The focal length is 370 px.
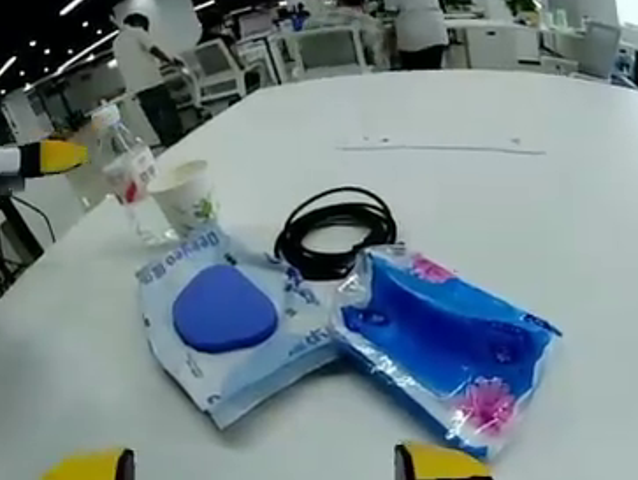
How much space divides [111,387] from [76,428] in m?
0.046

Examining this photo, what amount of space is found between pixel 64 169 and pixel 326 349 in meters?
0.255

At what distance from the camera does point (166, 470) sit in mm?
180

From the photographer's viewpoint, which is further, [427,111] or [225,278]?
[427,111]

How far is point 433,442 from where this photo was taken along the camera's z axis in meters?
0.173

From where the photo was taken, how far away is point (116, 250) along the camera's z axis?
1.444 feet

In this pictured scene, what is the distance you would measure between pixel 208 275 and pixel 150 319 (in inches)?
2.61

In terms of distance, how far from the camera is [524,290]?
24.8 cm

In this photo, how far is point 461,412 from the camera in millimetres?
172

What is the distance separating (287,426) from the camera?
19.8 cm

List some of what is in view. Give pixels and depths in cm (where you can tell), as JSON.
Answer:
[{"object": "thin white strip", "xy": [442, 148], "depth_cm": 48.1}, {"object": "pink-flowered packet", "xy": [452, 340], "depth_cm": 20.0}, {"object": "white round table", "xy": [609, 196]}]

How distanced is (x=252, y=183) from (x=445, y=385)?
0.388 m

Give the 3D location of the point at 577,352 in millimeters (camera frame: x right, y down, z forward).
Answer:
(174, 64, 194)

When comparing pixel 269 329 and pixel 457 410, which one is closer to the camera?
pixel 457 410

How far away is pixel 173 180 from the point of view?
376 mm

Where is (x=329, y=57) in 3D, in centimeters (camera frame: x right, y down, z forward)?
(10.8, -123.3, 229.6)

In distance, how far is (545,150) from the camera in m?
0.434

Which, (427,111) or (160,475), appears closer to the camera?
(160,475)
